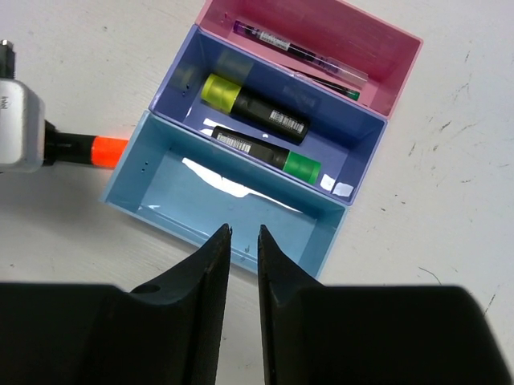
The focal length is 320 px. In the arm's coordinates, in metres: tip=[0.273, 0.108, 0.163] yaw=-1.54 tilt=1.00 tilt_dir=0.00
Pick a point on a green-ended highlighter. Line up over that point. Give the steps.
Green-ended highlighter: at (273, 156)
Spot straight below the gripper: (242, 231)
Gap right in the picture ~ 0.027 m
Gap up in the picture ~ 0.068 m
Picture right, in the arm's axes = (cos(yaw), sin(yaw)) = (cos(-1.54), sin(-1.54)) = (0.031, -1.000)
Picture up, in the arm's axes = (-sin(yaw), cos(yaw)) = (1.000, 0.031)
Move = gap right * picture right + gap up * picture up = 0.027 * (0.031, -1.000) + 0.068 * (1.000, 0.031) = (0.069, -0.025) m
Target = tip + move = (0.273, 0.108) + (0.069, -0.025) = (0.342, 0.083) m
Length of the move = sqrt(0.069**2 + (-0.025)**2) = 0.073 m
Lined up before moving (within 0.02 m)? 0.073 >= 0.02, so no
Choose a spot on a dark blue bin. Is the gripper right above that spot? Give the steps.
Dark blue bin: at (365, 160)
Spot straight below the gripper: (242, 231)
Gap right in the picture ~ 0.094 m
Gap up in the picture ~ 0.056 m
Picture right, in the arm's axes = (cos(yaw), sin(yaw)) = (cos(-1.54), sin(-1.54)) = (0.031, -1.000)
Picture up, in the arm's axes = (-sin(yaw), cos(yaw)) = (1.000, 0.031)
Move = gap right * picture right + gap up * picture up = 0.094 * (0.031, -1.000) + 0.056 * (1.000, 0.031) = (0.059, -0.092) m
Target = tip + move = (0.273, 0.108) + (0.059, -0.092) = (0.332, 0.016) m
Length of the move = sqrt(0.059**2 + (-0.092)**2) = 0.109 m
Lined up (within 0.02 m)? 0.109 >= 0.02, so no
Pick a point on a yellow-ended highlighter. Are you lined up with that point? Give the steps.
Yellow-ended highlighter: at (242, 99)
Spot straight below the gripper: (242, 231)
Gap right in the picture ~ -0.002 m
Gap up in the picture ~ 0.121 m
Picture right, in the arm's axes = (cos(yaw), sin(yaw)) = (cos(-1.54), sin(-1.54)) = (0.031, -1.000)
Picture up, in the arm's axes = (-sin(yaw), cos(yaw)) = (1.000, 0.031)
Move = gap right * picture right + gap up * picture up = -0.002 * (0.031, -1.000) + 0.121 * (1.000, 0.031) = (0.121, 0.006) m
Target = tip + move = (0.273, 0.108) + (0.121, 0.006) = (0.394, 0.114) m
Length of the move = sqrt(0.121**2 + 0.006**2) = 0.121 m
Lined up (within 0.02 m)? 0.121 >= 0.02, so no
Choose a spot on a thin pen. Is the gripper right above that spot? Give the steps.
Thin pen: at (297, 50)
Spot straight below the gripper: (242, 231)
Gap right in the picture ~ 0.050 m
Gap up in the picture ~ 0.177 m
Picture right, in the arm's axes = (cos(yaw), sin(yaw)) = (cos(-1.54), sin(-1.54)) = (0.031, -1.000)
Picture up, in the arm's axes = (-sin(yaw), cos(yaw)) = (1.000, 0.031)
Move = gap right * picture right + gap up * picture up = 0.050 * (0.031, -1.000) + 0.177 * (1.000, 0.031) = (0.179, -0.045) m
Target = tip + move = (0.273, 0.108) + (0.179, -0.045) = (0.452, 0.063) m
Length of the move = sqrt(0.179**2 + (-0.045)**2) = 0.185 m
Lined up (within 0.02 m)? 0.185 >= 0.02, so no
